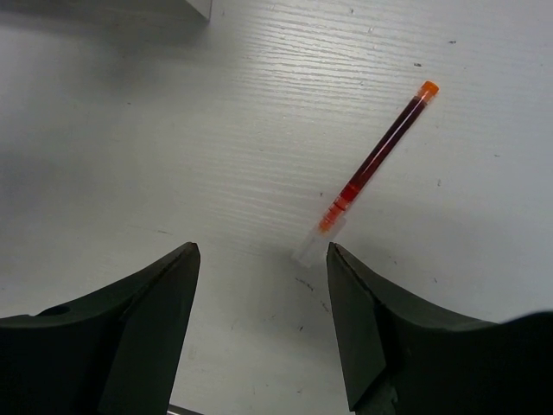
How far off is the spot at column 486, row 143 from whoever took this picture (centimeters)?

20.4 centimeters from the camera.

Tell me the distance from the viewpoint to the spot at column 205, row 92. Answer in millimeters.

It's about 230 millimeters away.

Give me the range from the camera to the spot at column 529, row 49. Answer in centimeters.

About 19.0 centimeters.

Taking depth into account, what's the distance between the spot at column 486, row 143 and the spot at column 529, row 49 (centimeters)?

approx 5.5 centimeters

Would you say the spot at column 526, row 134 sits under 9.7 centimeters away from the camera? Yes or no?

No

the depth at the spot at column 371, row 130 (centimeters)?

Roughly 21.5 centimeters.

